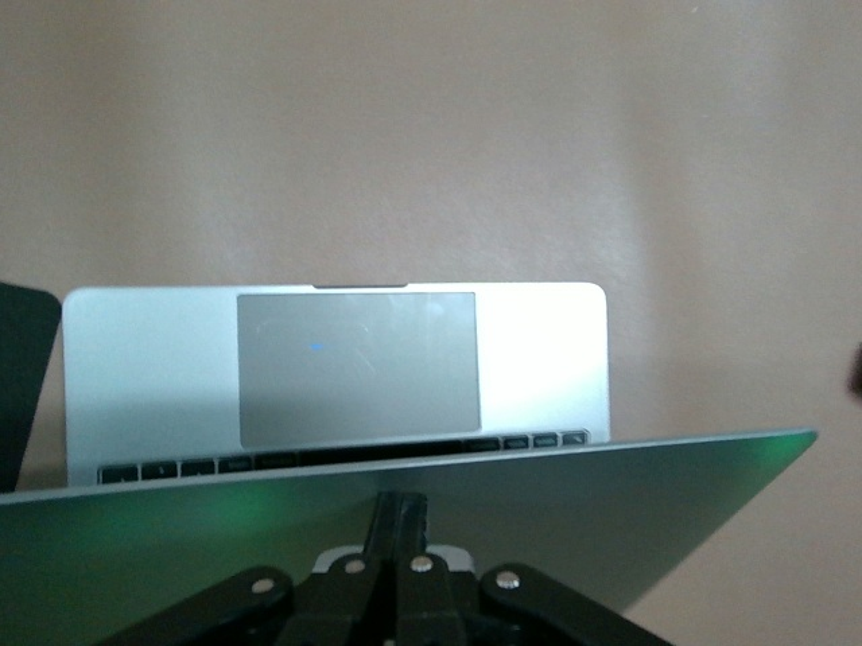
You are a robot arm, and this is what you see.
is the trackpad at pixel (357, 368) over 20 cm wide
no

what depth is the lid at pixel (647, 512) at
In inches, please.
Looks like 7.7 in.

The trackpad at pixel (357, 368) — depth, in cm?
Maybe 29.8 cm.

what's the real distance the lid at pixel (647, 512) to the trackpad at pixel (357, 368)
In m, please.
Estimated: 0.167 m.

